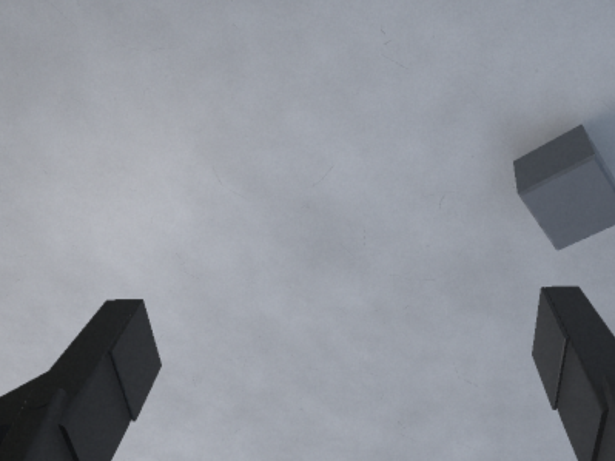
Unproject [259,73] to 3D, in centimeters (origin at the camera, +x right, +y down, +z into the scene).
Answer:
(-2.1, -7.3, 25.2)

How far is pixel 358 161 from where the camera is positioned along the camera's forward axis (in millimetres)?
263

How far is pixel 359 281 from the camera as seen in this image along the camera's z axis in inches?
11.94

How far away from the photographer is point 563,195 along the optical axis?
0.681 ft

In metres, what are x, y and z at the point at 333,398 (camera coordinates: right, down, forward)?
(0.019, 0.110, 0.363)

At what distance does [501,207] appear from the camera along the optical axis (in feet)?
0.836

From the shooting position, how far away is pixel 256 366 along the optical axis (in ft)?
1.195

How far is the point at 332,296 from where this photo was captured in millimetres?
315

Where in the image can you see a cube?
(569, 188)

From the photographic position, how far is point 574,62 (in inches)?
8.26

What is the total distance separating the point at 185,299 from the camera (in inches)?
13.67
